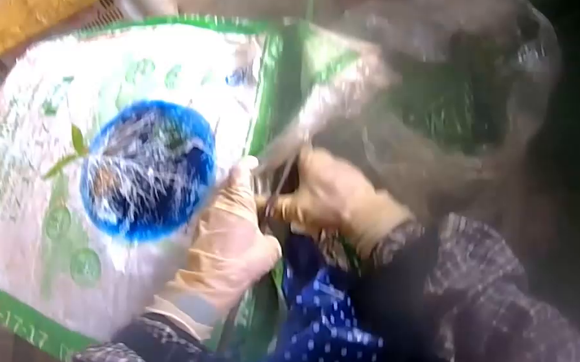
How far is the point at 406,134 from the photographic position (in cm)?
74.9

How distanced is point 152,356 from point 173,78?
36.3 cm

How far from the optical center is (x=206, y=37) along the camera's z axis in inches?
21.09

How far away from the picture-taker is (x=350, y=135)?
0.78 metres

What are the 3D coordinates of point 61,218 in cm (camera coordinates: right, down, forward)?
(-29.2, 5.2, 44.9)

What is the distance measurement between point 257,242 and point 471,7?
72.6cm

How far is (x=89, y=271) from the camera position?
42.5 cm

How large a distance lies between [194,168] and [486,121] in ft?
1.96

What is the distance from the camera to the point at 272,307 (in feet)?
1.45

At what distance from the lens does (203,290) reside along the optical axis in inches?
12.23

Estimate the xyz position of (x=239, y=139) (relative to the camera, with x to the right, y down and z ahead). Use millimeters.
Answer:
(-58, -48, 455)

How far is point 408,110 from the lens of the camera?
0.77m

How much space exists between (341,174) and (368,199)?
0.136 ft

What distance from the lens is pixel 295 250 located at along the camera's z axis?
0.44m

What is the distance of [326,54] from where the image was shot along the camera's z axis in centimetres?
43.6

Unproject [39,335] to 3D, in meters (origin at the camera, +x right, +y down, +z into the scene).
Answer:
(-0.325, 0.213, 0.424)
